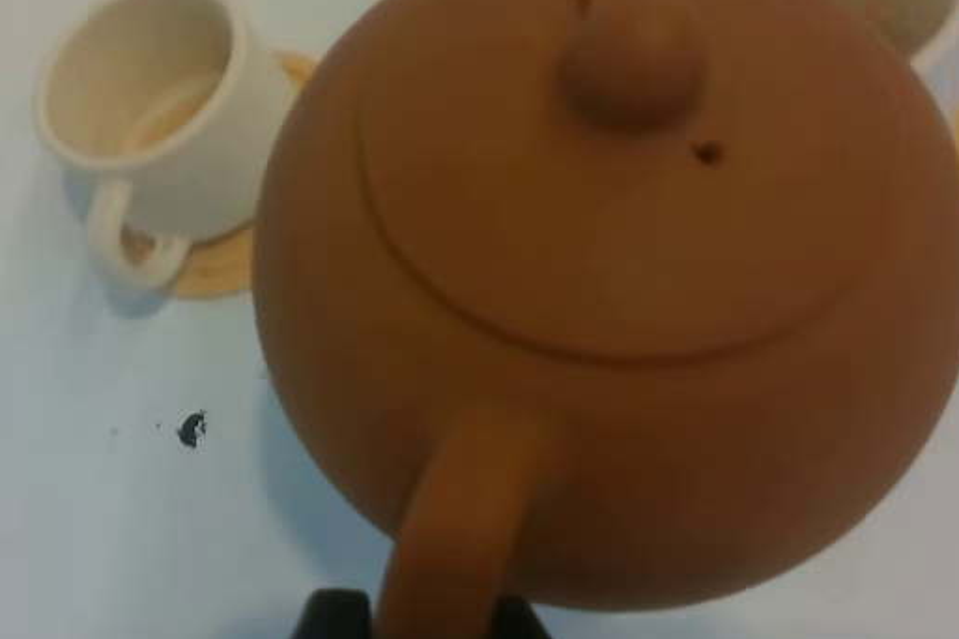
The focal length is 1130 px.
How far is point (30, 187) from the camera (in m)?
0.310
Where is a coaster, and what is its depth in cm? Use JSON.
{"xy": [214, 273], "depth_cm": 27.5}
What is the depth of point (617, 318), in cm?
11.1
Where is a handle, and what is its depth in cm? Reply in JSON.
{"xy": [156, 269], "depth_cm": 26.9}
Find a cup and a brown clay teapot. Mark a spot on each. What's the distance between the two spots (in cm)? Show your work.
Cup: at (165, 98), depth ≈ 29.3 cm
Brown clay teapot: at (651, 350), depth ≈ 11.1 cm
Gap in the image plane ≈ 10.7 cm
Depth gap = 29.3 - 11.1 = 18.2 cm
Total distance = √(gap in the image plane² + depth gap²) = √(10.7² + 18.2²) = 21.1 cm
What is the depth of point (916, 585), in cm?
20.2
